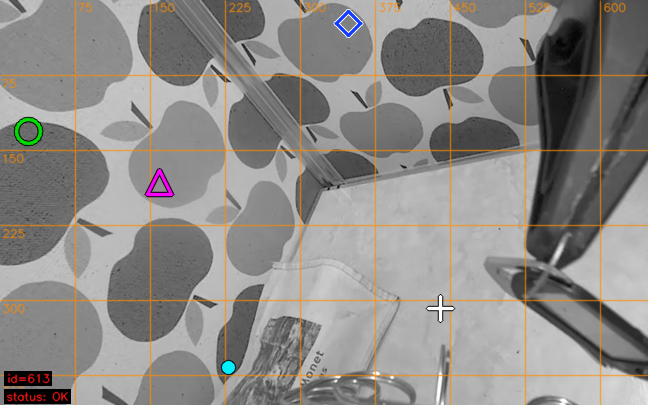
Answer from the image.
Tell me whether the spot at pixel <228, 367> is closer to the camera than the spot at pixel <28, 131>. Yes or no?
No
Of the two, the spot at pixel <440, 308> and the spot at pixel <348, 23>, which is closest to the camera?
The spot at pixel <440, 308>
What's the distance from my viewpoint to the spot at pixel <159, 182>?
Approximately 798mm
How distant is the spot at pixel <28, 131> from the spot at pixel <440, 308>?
Approximately 602mm
